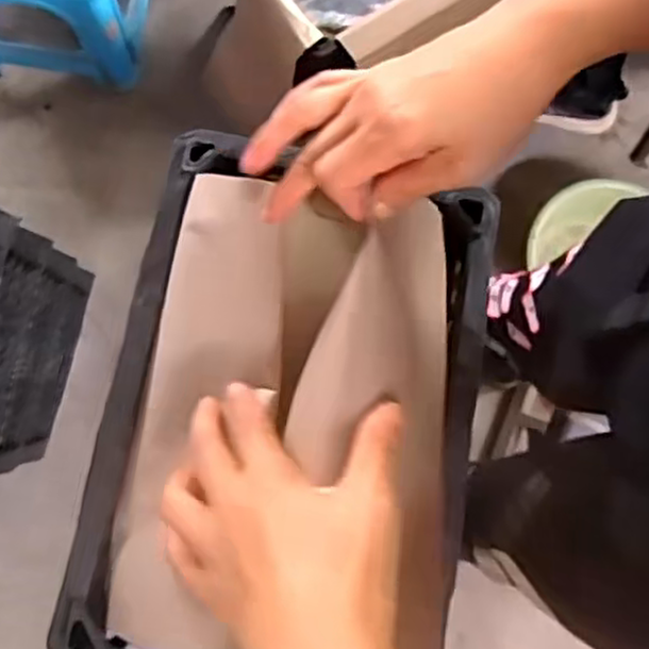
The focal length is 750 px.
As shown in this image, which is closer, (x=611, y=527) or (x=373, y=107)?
(x=373, y=107)

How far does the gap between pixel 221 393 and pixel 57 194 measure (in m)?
0.910

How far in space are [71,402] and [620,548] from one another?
3.067 feet

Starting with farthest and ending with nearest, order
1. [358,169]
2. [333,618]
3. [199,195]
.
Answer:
[199,195]
[358,169]
[333,618]

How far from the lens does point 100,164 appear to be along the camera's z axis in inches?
48.34

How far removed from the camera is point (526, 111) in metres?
0.335

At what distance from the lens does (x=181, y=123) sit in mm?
1302

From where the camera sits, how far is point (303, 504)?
336 mm

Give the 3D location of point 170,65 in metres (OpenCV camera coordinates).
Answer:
(-0.272, -0.460, 1.252)

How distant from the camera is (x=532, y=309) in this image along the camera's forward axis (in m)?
0.730

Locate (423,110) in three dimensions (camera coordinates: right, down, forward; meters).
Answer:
(0.043, -0.095, 0.323)

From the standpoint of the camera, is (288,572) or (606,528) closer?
(288,572)

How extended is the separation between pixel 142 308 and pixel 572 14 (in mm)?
273

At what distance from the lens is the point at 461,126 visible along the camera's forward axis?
33.1 cm

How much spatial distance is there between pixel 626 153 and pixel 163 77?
2.699 feet

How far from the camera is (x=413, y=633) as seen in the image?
1.255 feet

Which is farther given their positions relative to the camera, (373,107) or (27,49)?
(27,49)

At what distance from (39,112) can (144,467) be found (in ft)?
3.183

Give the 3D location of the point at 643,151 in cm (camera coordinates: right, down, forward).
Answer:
(55.0, -30.7, 133.0)

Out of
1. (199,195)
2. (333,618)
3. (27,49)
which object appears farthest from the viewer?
(27,49)

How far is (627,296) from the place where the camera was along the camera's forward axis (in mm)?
492

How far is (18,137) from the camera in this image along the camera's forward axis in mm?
1196

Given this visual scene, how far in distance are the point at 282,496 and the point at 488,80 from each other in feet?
0.669
